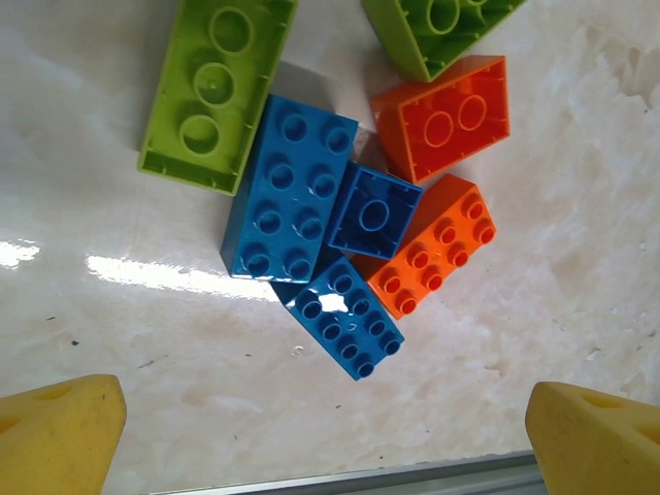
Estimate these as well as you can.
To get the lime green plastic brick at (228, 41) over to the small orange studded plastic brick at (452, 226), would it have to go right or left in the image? Right
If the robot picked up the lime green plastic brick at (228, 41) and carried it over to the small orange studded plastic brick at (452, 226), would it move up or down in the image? Down
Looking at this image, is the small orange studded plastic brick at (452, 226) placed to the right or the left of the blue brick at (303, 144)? Right
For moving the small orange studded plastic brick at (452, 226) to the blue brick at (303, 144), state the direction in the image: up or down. Up
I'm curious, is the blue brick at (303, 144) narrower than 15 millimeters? No
